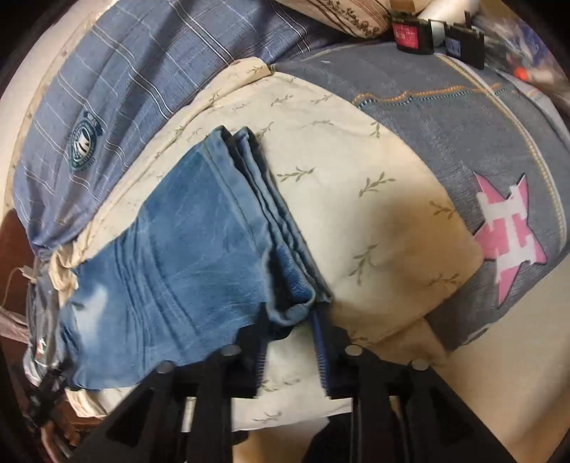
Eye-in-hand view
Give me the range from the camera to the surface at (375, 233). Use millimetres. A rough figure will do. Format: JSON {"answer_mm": 116}
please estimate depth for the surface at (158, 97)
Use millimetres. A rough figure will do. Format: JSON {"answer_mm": 294}
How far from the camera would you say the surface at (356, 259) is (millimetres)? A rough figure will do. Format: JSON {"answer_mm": 117}
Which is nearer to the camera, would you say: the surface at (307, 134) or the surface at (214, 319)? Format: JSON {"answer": "surface at (214, 319)"}
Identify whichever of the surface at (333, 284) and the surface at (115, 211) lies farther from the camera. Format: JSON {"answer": "surface at (115, 211)"}
